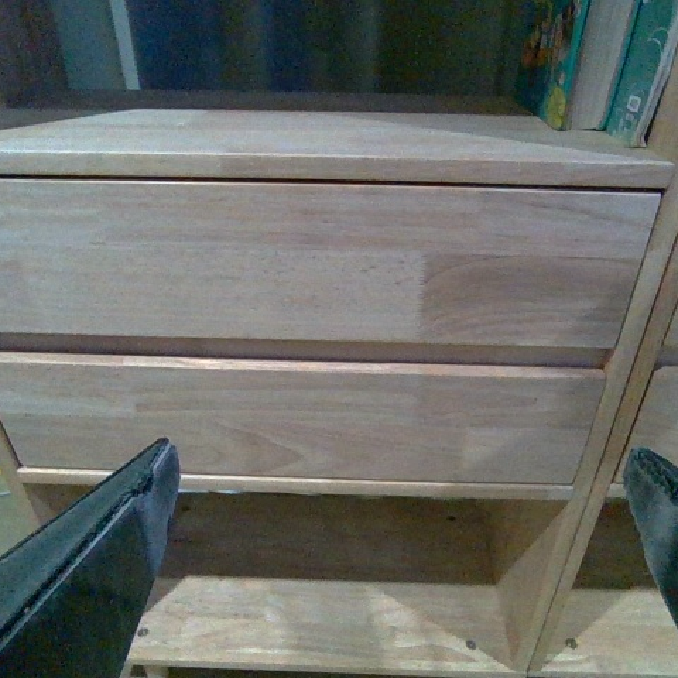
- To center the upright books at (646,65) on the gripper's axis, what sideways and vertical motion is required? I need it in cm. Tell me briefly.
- Go 20.7 centimeters to the right and 4.3 centimeters up.
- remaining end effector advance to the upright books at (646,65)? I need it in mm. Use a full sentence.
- Only counting the approach direction, the upright books at (646,65) is forward of the fingertip plane by 372 millimeters.
